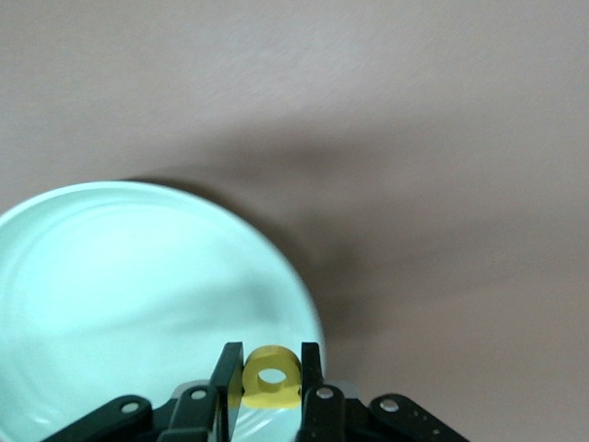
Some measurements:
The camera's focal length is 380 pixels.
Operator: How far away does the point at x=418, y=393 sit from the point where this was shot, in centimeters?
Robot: 24.6 centimeters
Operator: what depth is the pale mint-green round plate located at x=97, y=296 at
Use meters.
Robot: 0.216 meters
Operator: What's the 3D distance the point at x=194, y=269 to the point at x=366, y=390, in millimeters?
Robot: 136 millimeters
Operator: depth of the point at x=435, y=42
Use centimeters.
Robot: 18.8 centimeters
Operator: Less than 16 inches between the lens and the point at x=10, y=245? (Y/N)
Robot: Y
